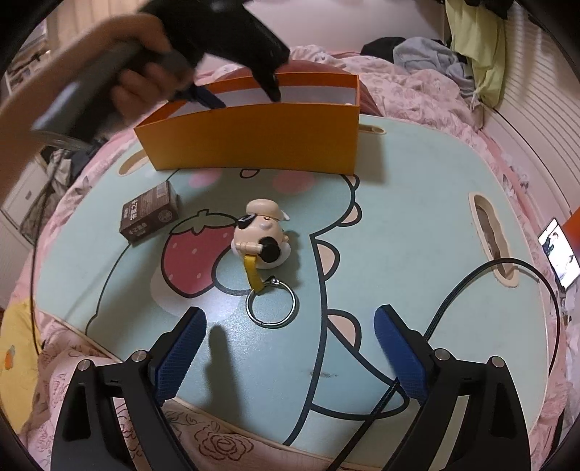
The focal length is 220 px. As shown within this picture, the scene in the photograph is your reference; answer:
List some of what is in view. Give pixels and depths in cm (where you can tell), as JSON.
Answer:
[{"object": "lit phone", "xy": [559, 250]}, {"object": "brown carton", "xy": [150, 216], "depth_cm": 16.2}, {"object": "box", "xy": [254, 134], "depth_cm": 17.0}, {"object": "figure keychain", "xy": [261, 236], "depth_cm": 11.8}, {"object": "black cable", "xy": [462, 284]}]

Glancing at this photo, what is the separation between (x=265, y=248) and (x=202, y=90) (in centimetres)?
20.7

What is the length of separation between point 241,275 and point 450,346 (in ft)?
0.456

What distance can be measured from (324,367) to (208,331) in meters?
0.070

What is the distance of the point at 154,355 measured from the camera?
6.8 centimetres

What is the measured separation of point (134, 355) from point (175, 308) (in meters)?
0.067

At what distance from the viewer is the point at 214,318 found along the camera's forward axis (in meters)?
0.125

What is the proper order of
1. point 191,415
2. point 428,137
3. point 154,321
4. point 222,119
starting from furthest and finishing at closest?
point 428,137 > point 222,119 > point 154,321 > point 191,415

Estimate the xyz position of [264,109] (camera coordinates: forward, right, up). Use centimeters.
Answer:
(14.7, -1.9, 10.5)

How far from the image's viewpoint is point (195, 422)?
3.36 inches

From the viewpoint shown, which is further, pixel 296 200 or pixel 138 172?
pixel 138 172

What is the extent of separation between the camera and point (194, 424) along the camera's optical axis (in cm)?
8.4

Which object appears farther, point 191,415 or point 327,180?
point 327,180

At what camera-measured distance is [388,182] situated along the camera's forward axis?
178mm

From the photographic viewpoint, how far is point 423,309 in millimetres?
113

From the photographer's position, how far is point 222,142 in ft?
0.602

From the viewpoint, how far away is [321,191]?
0.178m

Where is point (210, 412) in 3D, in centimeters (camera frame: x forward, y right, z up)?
(9.1, -4.3, -9.0)
